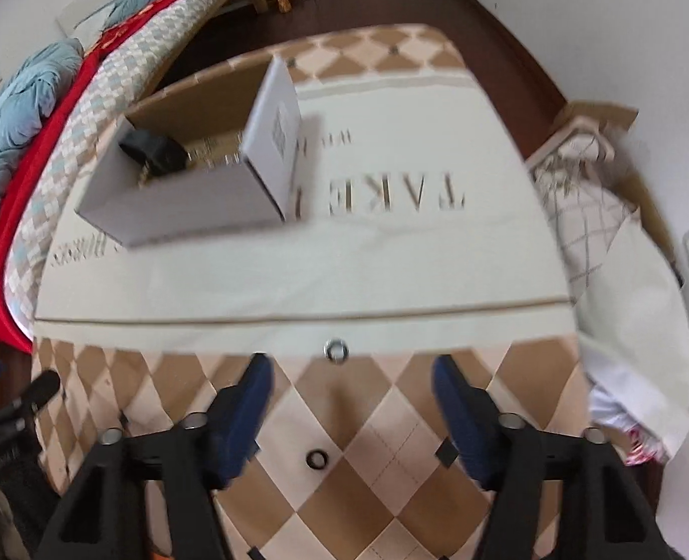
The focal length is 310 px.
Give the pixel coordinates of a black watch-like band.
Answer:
[154, 152]

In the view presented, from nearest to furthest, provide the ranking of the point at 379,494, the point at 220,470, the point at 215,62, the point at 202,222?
1. the point at 220,470
2. the point at 379,494
3. the point at 202,222
4. the point at 215,62

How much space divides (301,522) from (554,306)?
210mm

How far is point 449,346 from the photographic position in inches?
6.75

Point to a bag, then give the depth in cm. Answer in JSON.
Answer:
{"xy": [605, 200], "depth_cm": 45.2}

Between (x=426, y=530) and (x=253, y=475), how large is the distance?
11.2 centimetres

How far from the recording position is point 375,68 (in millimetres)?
270

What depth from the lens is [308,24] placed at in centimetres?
118.5

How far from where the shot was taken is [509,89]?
82.3 cm

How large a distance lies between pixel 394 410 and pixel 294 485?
0.078m

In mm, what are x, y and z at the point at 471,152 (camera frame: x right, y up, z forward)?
(100, 100, 214)

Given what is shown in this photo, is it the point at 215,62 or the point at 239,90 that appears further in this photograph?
the point at 215,62

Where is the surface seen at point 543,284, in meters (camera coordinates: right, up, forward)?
(0.130, -0.003, 0.172)

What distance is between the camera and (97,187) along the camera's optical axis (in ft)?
0.663

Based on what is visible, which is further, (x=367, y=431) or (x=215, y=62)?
(x=215, y=62)

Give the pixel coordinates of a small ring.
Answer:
[335, 350]

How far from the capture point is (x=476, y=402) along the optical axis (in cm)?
8.1

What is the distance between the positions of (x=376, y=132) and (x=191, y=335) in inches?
8.43

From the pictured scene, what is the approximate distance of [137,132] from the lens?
21.5 centimetres

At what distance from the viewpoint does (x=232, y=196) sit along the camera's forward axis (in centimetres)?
18.6
